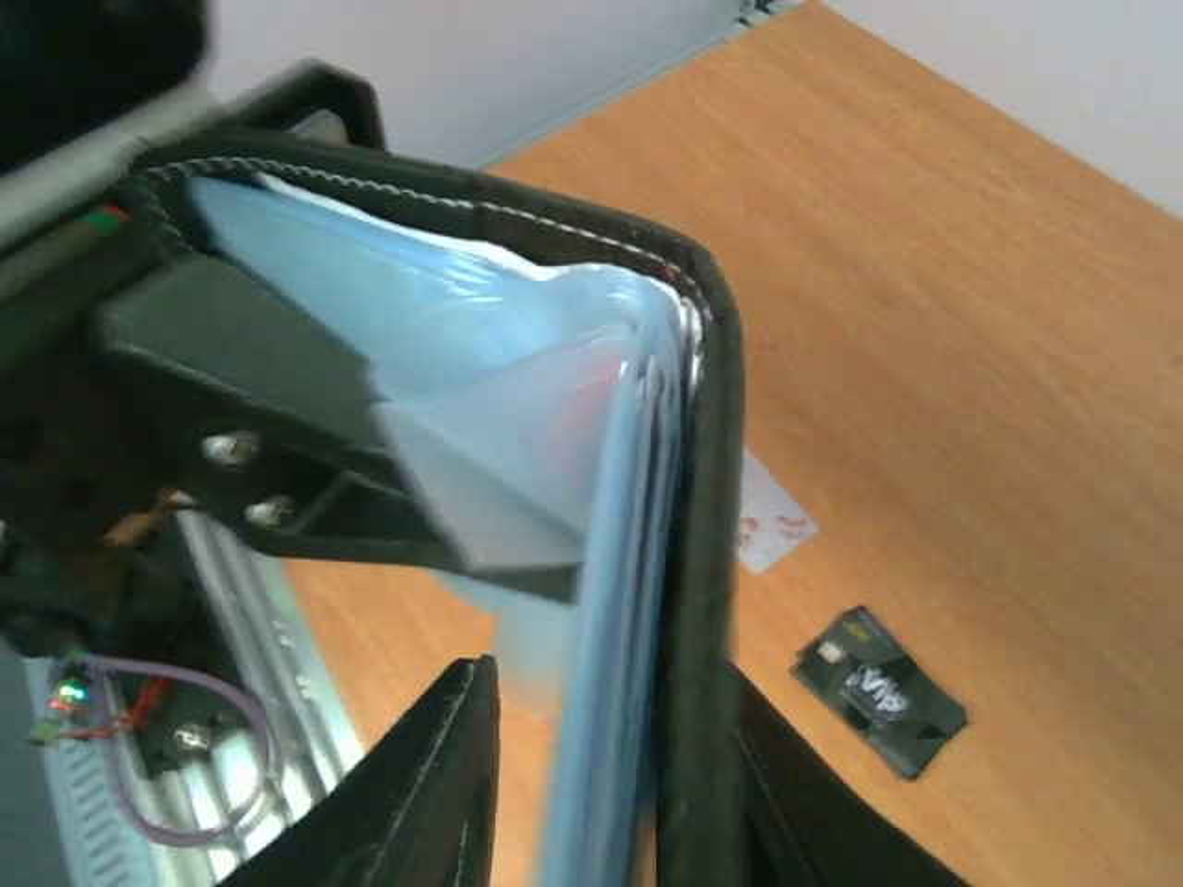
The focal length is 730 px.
Zoomed in at the top of this image and scrolling down, which of the black card @ (856, 666) or the white card @ (773, 525) comes into view first?

the white card

A puck slides from the black card @ (856, 666) horizontally toward the right border of the image. Will it go over the image's central vertical line?

no

